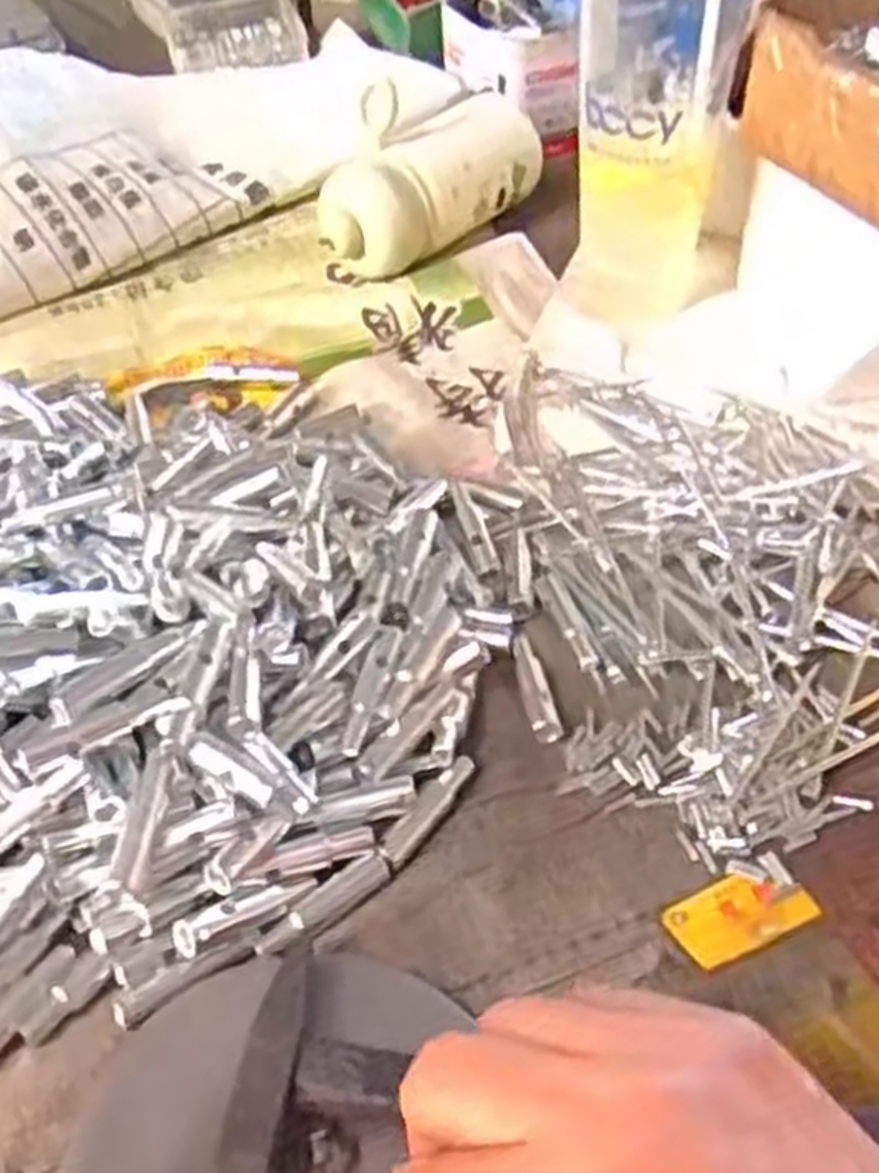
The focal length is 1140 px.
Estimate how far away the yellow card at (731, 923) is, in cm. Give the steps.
Edge pixels: (683, 953), (803, 888)
Actual size ≈ 4.3 cm
Apparent size = √((803 − 683)² + (953 − 888)²) = 136 px
Distance from the camera = focal length × actual size / apparent size = 1140 × 4.3 / 136 = 36.0 cm
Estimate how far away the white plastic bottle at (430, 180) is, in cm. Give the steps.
Edge pixels: (324, 180), (539, 179)
Actual size ≈ 12.7 cm
Apparent size = √((539 − 324)² + (180 − 179)²) = 215 px
Distance from the camera = focal length × actual size / apparent size = 1140 × 12.7 / 215 = 67.3 cm
